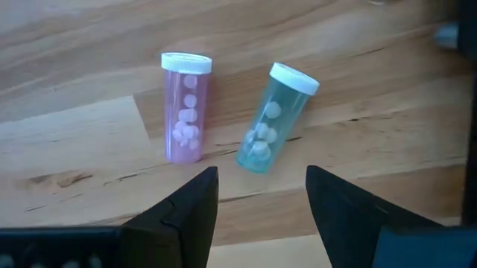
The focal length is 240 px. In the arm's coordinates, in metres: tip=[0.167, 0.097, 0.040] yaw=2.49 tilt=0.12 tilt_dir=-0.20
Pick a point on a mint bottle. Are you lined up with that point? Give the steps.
Mint bottle: at (275, 116)
Spot straight below the gripper: (268, 137)
Error right in the picture ≈ 0.003 m
Error up in the picture ≈ 0.014 m
Picture right, in the arm's axes = (cos(yaw), sin(yaw)) = (cos(2.49), sin(2.49)) = (-0.795, 0.606)
Picture up, in the arm's axes = (-sin(yaw), cos(yaw)) = (-0.606, -0.795)
Move = error right × picture right + error up × picture up = 0.003 × (-0.795, 0.606) + 0.014 × (-0.606, -0.795) = (-0.011, -0.009) m
Target = tip + move = (0.167, 0.097) + (-0.011, -0.009) = (0.156, 0.088) m
Length of the move = √((-0.011)² + (-0.009)²) = 0.014 m
Lined up (within 0.02 m)? 0.014 < 0.02, so yes
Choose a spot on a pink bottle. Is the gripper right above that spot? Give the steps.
Pink bottle: at (183, 106)
Spot straight below the gripper: (268, 137)
Error right in the picture ≈ -0.049 m
Error up in the picture ≈ 0.020 m
Picture right, in the arm's axes = (cos(yaw), sin(yaw)) = (cos(2.49), sin(2.49)) = (-0.795, 0.606)
Picture up, in the arm's axes = (-sin(yaw), cos(yaw)) = (-0.606, -0.795)
Move = error right × picture right + error up × picture up = -0.049 × (-0.795, 0.606) + 0.020 × (-0.606, -0.795) = (0.027, -0.046) m
Target = tip + move = (0.167, 0.097) + (0.027, -0.046) = (0.194, 0.051) m
Length of the move = √(0.027² + (-0.046)²) = 0.053 m
Lined up (within 0.02 m)? 0.053 ≥ 0.02, so no
